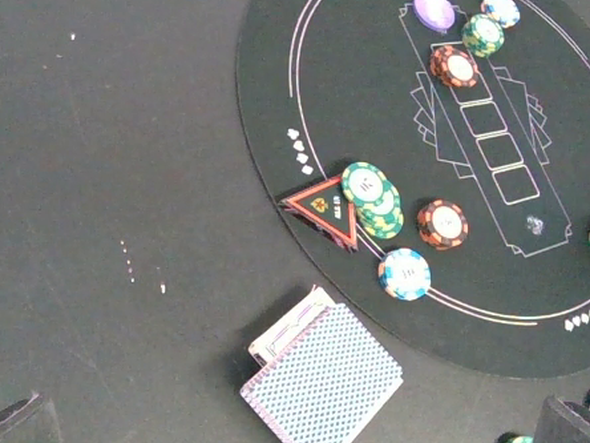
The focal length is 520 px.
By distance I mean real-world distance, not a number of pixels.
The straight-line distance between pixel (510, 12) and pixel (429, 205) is twenty-eight centimetres.
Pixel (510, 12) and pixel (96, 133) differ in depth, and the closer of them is pixel (96, 133).
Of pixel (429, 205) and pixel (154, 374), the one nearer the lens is pixel (154, 374).
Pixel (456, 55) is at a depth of fifty centimetres.
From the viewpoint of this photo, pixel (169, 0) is forty-four centimetres away.
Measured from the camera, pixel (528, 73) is fifty-six centimetres away.
